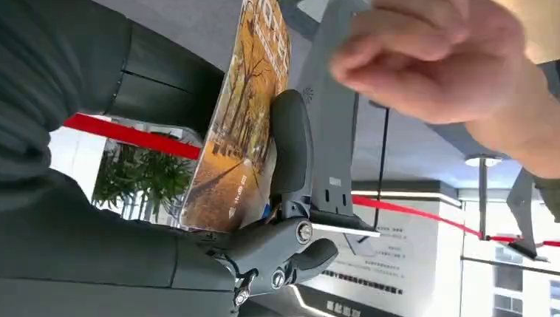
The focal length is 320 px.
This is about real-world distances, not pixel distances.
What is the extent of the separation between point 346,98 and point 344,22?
32.3cm

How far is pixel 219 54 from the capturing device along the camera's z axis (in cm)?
214.3

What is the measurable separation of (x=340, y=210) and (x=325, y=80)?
0.527 metres

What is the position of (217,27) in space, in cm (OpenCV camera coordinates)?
(-36.1, -75.3, 184.6)

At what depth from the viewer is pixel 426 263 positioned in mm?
4495

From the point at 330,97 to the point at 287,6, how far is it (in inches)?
23.66

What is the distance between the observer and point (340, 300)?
5.252m

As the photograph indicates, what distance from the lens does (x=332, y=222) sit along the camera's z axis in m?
1.186

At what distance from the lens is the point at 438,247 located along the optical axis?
4.486m

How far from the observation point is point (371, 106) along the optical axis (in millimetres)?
2632

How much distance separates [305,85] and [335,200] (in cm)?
51.0

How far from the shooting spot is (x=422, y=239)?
465.1 centimetres

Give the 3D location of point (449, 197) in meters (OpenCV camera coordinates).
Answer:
(2.522, 0.586, 4.797)

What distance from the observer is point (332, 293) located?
541.4 centimetres

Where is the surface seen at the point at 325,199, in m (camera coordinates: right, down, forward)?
(0.171, 0.157, 1.216)

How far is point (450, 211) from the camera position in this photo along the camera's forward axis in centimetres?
475.1
